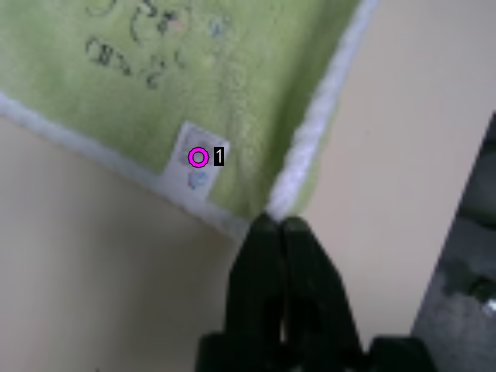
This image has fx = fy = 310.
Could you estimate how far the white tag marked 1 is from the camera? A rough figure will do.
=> ~15 cm
